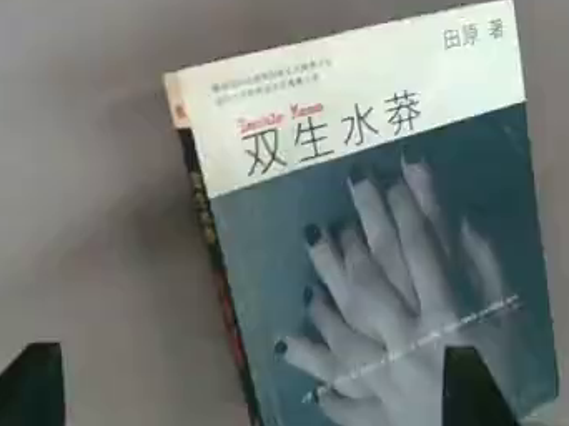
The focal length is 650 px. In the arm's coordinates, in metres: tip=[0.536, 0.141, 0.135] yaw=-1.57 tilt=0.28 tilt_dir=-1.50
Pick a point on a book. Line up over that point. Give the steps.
Book: at (365, 270)
Spot straight below the gripper: (192, 227)
Gap right in the image ≈ 0.072 m
Gap up in the image ≈ -0.018 m
Image right, in the arm's axes = (cos(yaw), sin(yaw)) = (cos(-1.57), sin(-1.57)) = (0.001, -1.000)
Image up, in the arm's axes = (-sin(yaw), cos(yaw)) = (1.000, 0.001)
Move = gap right · image right + gap up · image up = 0.072 · (0.001, -1.000) + (-0.018) · (1.000, 0.001) = (-0.018, -0.072) m
Target = tip + move = (0.536, 0.141) + (-0.018, -0.072) = (0.518, 0.069) m
Distance to move = √((-0.018)² + (-0.072)²) = 0.074 m
Lined up before the move (within 0.02 m)? 0.074 ≥ 0.02, so no
